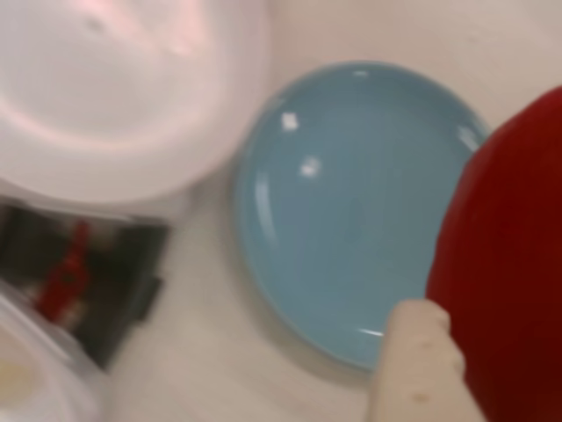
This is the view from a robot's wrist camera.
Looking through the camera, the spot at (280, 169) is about 29.6 centimetres away.
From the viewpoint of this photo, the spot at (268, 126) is 29.7 centimetres away.
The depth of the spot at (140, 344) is 25.5 centimetres.
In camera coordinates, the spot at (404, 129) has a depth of 32.5 centimetres.
